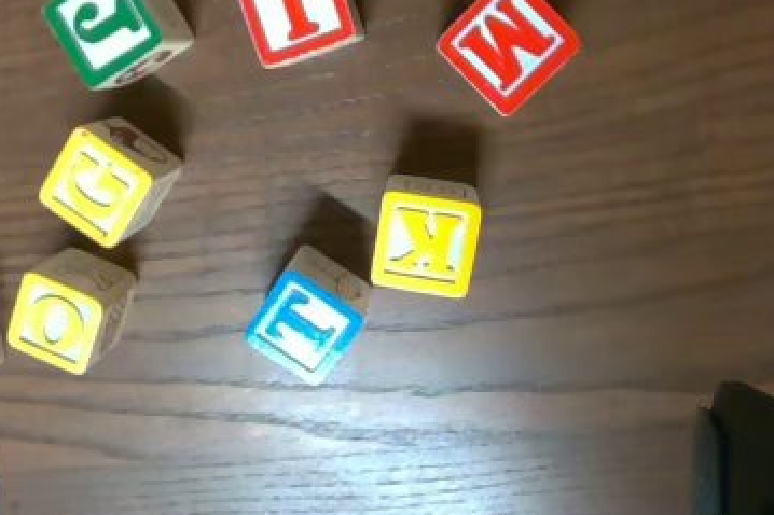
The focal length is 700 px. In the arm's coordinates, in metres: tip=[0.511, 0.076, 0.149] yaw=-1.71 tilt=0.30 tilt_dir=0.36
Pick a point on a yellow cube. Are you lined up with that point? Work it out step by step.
Yellow cube: pixel (432, 212)
Going straight down, the gripper lands at: (386, 254)
Error right in the image ≈ 0.013 m
Error up in the image ≈ 0.014 m
Image right, in the arm's axes = (cos(yaw), sin(yaw)) = (cos(-1.71), sin(-1.71)) = (-0.139, -0.990)
Image up, in the arm's axes = (-sin(yaw), cos(yaw)) = (0.990, -0.139)
Move = error right × image right + error up × image up = 0.013 × (-0.139, -0.990) + 0.014 × (0.990, -0.139) = (0.012, -0.015) m
Target = tip + move = (0.511, 0.076) + (0.012, -0.015) = (0.523, 0.061) m
Distance to move = √(0.012² + (-0.015)²) = 0.019 m
Lined up (within 0.02 m)? 0.019 < 0.02, so yes
